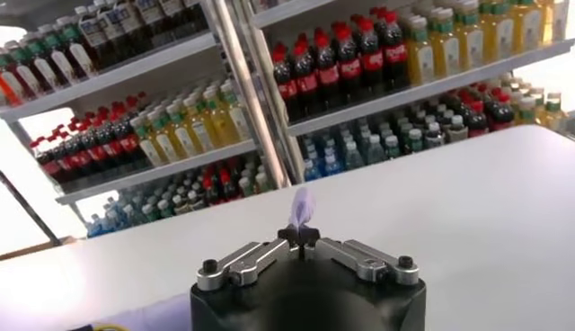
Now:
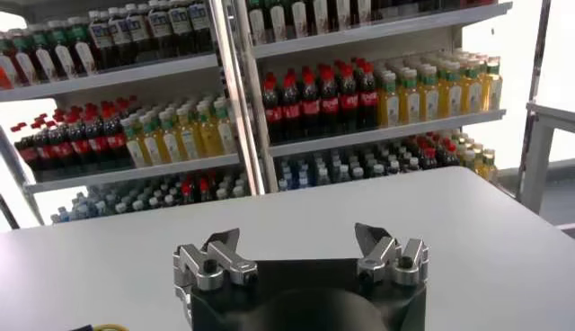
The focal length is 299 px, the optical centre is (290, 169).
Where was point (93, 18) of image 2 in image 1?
[81, 14]
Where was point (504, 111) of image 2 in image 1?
[572, 41]
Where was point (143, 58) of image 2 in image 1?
[140, 50]
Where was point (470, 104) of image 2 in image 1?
[525, 40]
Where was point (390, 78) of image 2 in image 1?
[419, 25]
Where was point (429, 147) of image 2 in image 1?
[474, 101]
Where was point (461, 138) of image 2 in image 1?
[514, 84]
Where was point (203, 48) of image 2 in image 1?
[200, 26]
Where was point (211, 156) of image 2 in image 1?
[227, 144]
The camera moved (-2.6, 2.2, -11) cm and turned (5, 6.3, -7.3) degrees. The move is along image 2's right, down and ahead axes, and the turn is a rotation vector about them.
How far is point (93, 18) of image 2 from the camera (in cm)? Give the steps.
In image 1: (81, 14)
Lens distortion: small
With the camera's turn undone = (81, 14) rotated by (-5, -6.3, 7.3) degrees = (61, 7)
Parallax in x = 61 - 93 = -32 px
Pixels from centre = 61 - 290 = -229 px
Depth = (focal length * move right - pixels from centre * move ahead) / parallax = (299 * (-2.6) - (-229) * (-11)) / (-32) = (-777.4 - 2519) / (-32) = -3296.4 / (-32) = 103.0 cm
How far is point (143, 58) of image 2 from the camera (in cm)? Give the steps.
In image 1: (140, 50)
Lens distortion: small
With the camera's turn undone = (140, 50) rotated by (-5, -6.3, 7.3) degrees = (118, 53)
Parallax in x = 118 - 143 = -25 px
Pixels from centre = 118 - 290 = -172 px
Depth = (focal length * move right - pixels from centre * move ahead) / parallax = (299 * (-2.6) - (-172) * (-11)) / (-25) = (-777.4 - 1892) / (-25) = -2669.4 / (-25) = 106.8 cm
